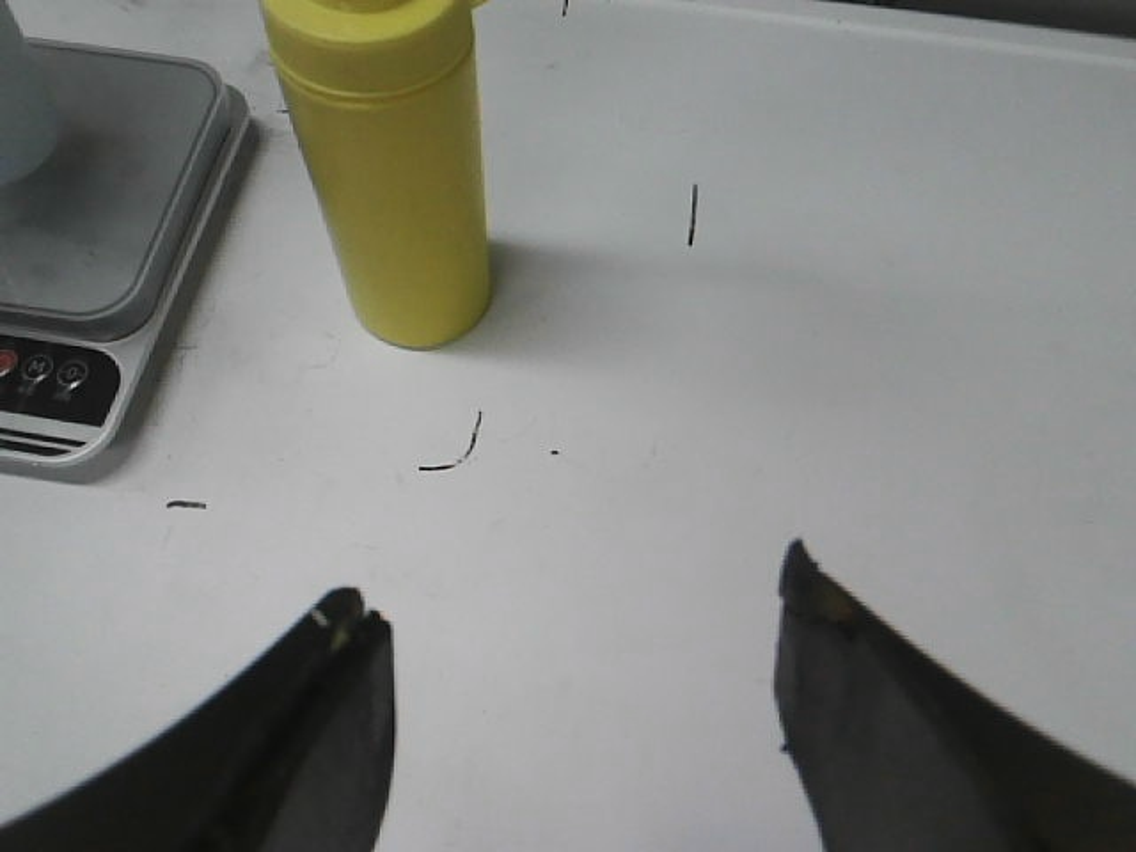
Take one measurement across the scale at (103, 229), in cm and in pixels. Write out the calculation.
True size ≈ 20.0 cm
Opposite edges: (70, 478), (145, 53)
Apparent size = √((145 - 70)² + (478 - 53)²) = 432 px
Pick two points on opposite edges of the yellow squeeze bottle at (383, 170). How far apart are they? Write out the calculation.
True size ≈ 5.9 cm
Opposite edges: (310, 176), (480, 164)
Apparent size = √((480 - 310)² + (176 - 164)²) = 170 px
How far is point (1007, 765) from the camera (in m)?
0.070
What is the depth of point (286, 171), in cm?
43.1
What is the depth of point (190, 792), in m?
0.069
